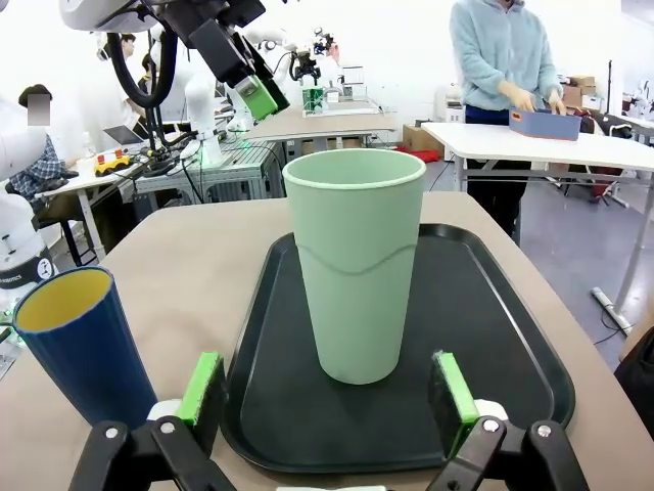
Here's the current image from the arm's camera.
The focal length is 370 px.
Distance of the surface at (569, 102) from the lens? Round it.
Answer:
11 ft
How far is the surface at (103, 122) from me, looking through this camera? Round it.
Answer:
11 ft
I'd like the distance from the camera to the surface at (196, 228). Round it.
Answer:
2 ft
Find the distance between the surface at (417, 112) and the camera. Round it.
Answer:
13 ft
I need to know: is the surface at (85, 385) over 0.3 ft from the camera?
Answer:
Yep
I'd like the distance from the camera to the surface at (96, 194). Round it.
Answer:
6 ft
